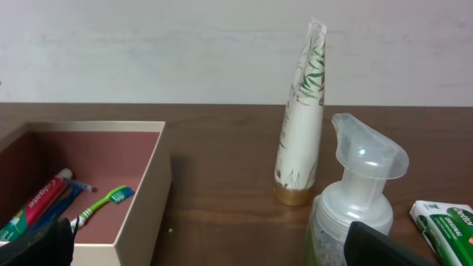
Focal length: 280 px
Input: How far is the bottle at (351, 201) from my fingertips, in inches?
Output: 4.2
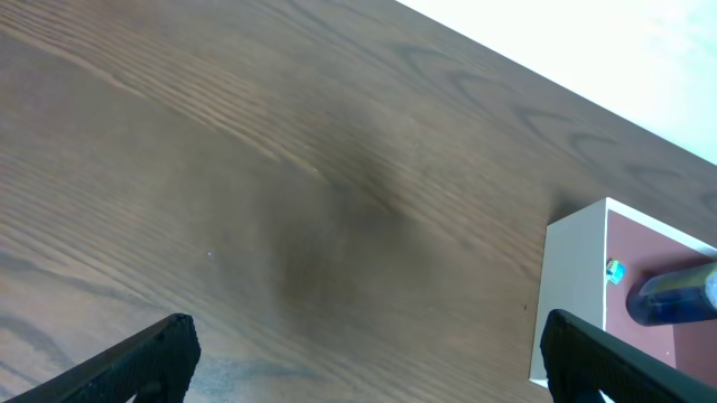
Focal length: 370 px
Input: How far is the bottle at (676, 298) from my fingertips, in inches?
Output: 16.8
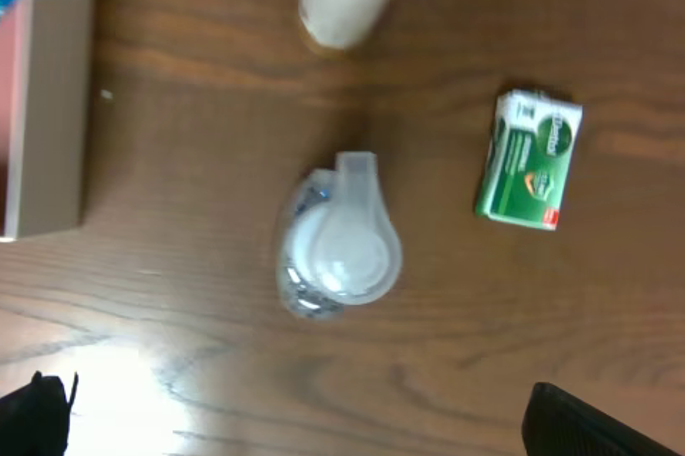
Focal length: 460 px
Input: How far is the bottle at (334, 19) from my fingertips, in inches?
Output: 9.2
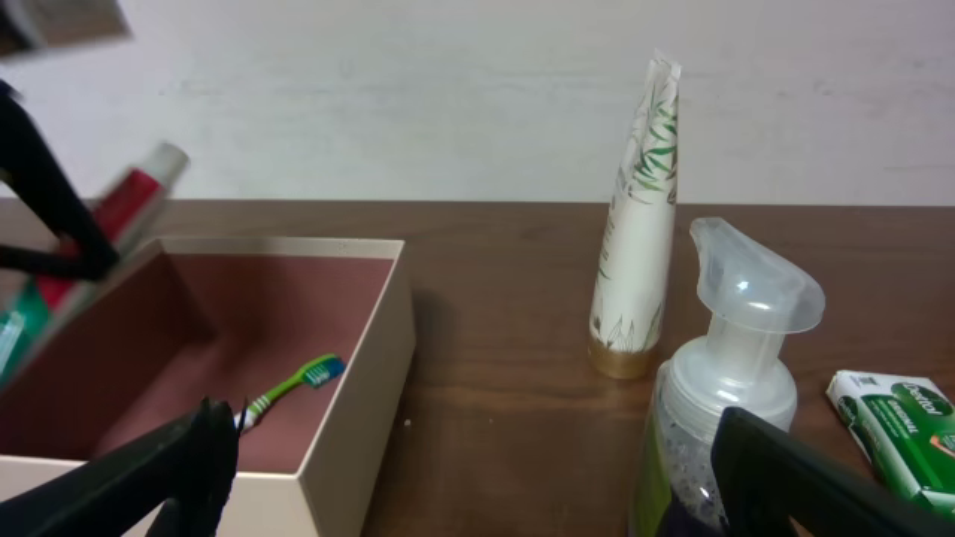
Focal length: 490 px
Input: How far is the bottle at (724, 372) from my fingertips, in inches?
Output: 4.2
